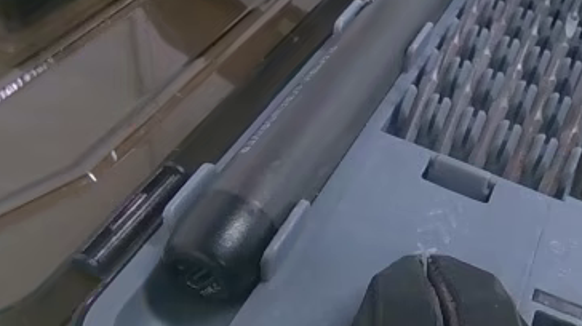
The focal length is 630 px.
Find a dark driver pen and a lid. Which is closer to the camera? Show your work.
Dark driver pen: pixel (218, 242), depth ~ 9.7 cm
Lid: pixel (48, 93), depth ~ 15.3 cm
Comparison: 9.7 < 15.3
Closer to the camera: dark driver pen
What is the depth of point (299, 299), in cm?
10.0
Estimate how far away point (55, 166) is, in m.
0.137
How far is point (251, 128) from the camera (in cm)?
12.1
